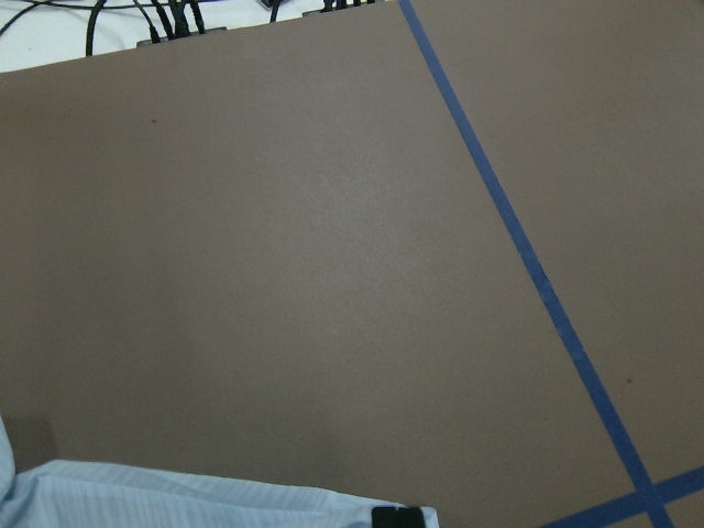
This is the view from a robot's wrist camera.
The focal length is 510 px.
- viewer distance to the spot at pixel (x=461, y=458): 26.9 cm
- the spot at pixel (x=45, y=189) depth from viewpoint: 33.9 cm
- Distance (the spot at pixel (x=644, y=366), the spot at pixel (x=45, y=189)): 39.2 cm
